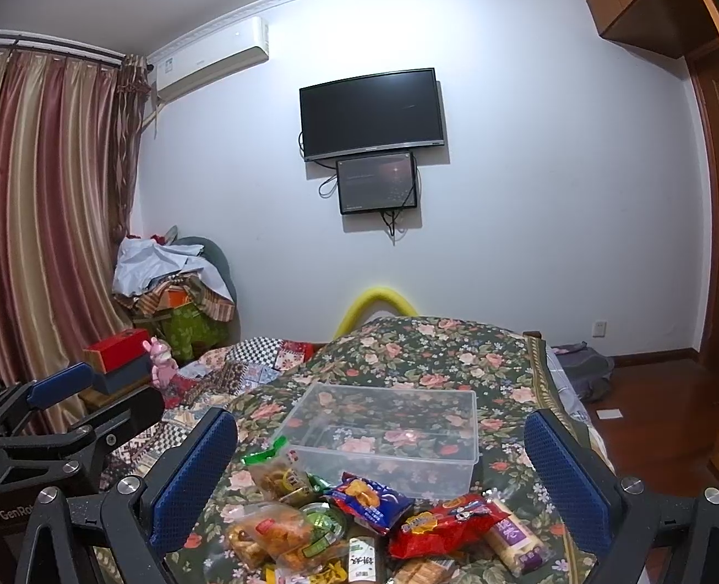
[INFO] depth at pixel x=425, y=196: 1.65 m.
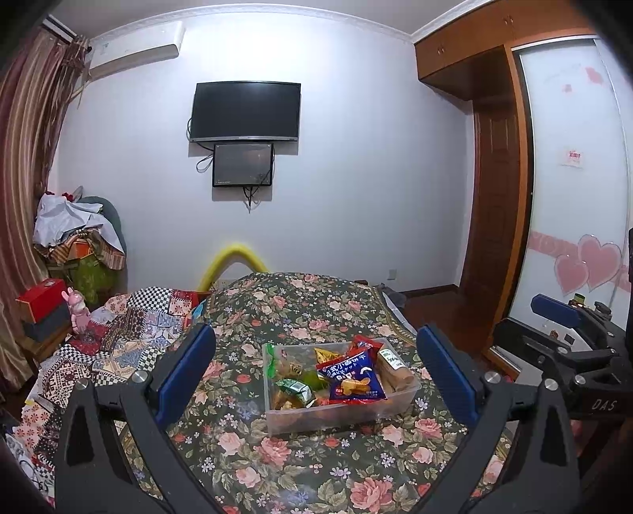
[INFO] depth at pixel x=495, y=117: 1.49 m.
